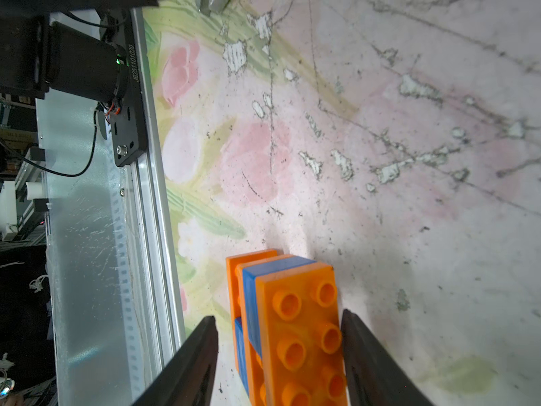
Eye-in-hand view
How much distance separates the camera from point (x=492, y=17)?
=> Maybe 84mm.
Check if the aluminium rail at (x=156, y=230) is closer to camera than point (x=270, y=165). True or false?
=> false
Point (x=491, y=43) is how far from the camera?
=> That's 85mm.
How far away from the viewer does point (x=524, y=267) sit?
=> Depth: 82mm.
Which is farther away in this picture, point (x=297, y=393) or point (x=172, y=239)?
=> My answer is point (x=172, y=239).
